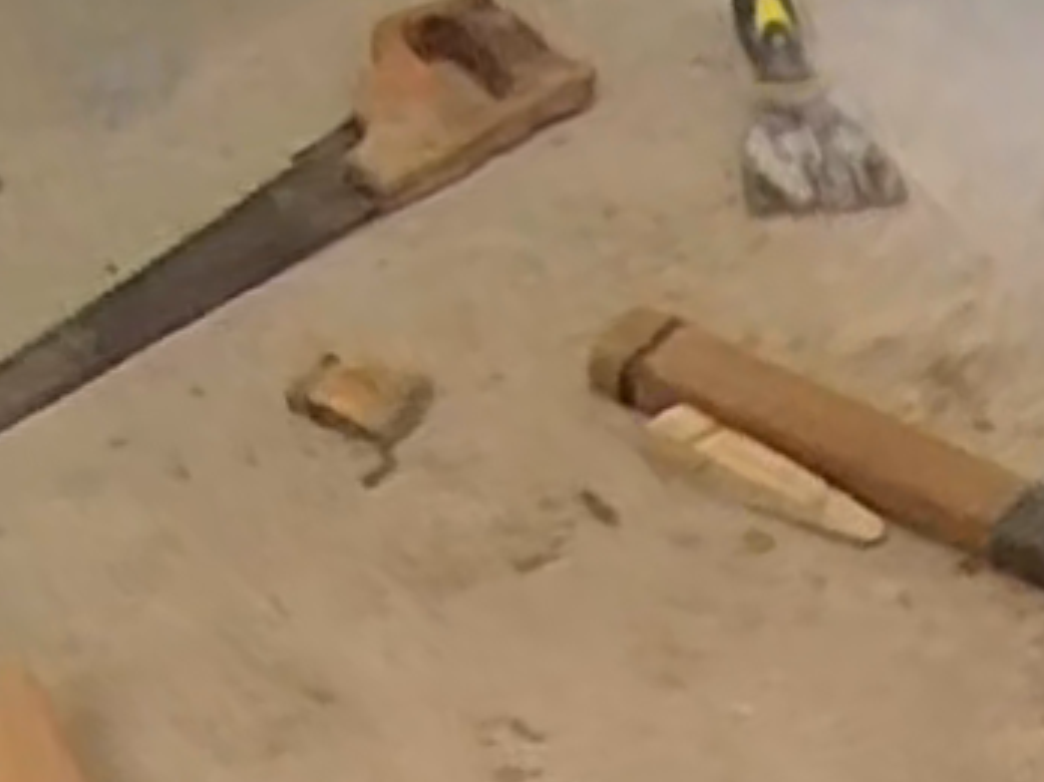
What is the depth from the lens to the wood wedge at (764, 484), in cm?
75.9
